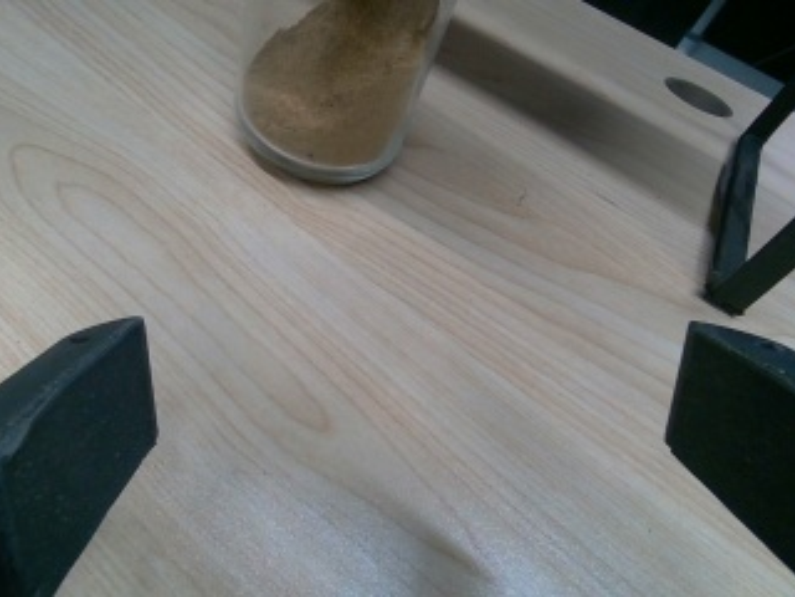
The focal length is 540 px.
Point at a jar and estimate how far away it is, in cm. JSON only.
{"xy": [339, 55], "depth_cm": 10.5}
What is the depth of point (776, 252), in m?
0.123
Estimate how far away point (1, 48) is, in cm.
12.8
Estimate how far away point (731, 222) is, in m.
0.163
